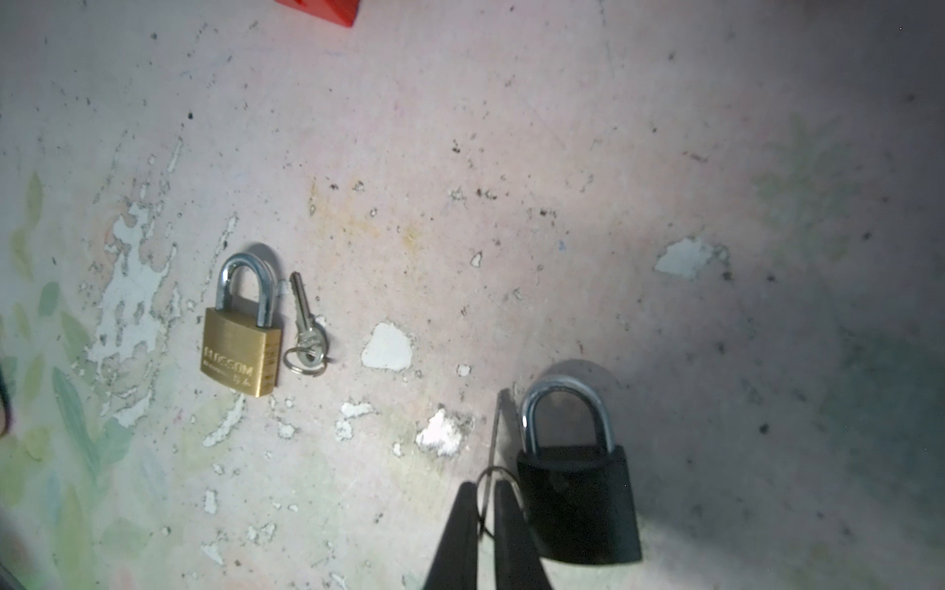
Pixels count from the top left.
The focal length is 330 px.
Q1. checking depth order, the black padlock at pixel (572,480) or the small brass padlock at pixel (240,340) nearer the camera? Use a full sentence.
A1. The nearer to the camera, of the black padlock at pixel (572,480) and the small brass padlock at pixel (240,340), is the black padlock.

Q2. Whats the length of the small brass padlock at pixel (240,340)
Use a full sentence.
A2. The true length of the small brass padlock at pixel (240,340), not its pixel size, is 0.052 meters.

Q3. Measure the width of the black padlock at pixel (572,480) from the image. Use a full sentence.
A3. Width-wise, the black padlock at pixel (572,480) comes in at 0.032 meters.

